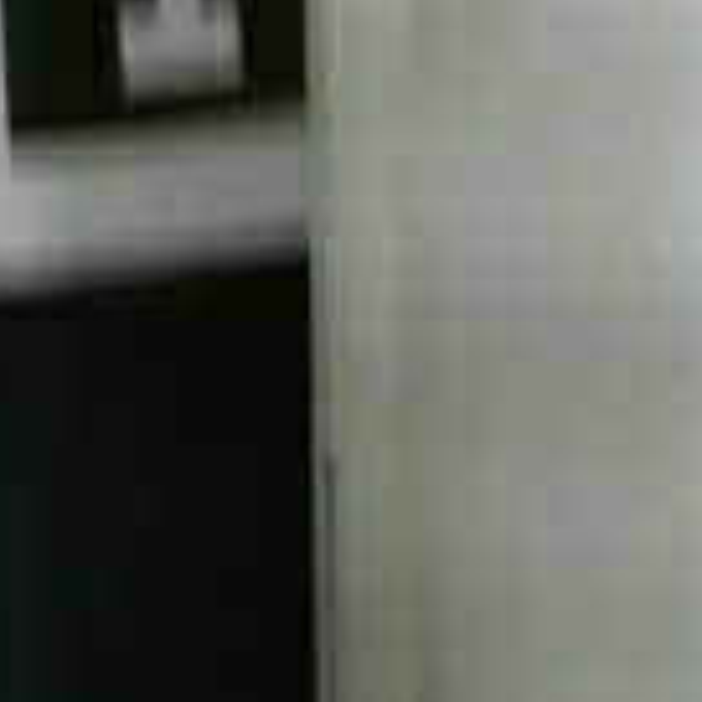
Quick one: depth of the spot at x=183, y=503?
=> about 12.8 centimetres
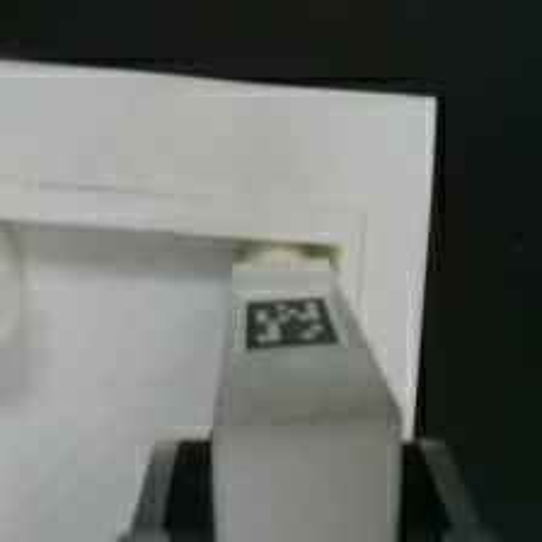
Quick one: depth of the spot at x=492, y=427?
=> about 16.0 centimetres
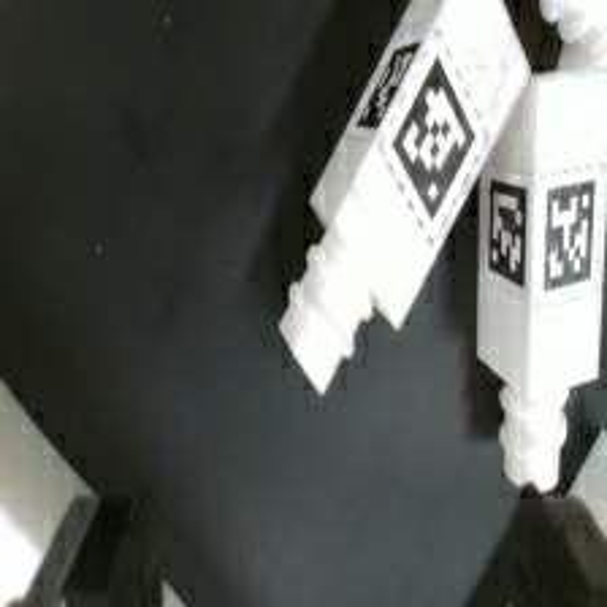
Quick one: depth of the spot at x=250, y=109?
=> about 14.4 centimetres
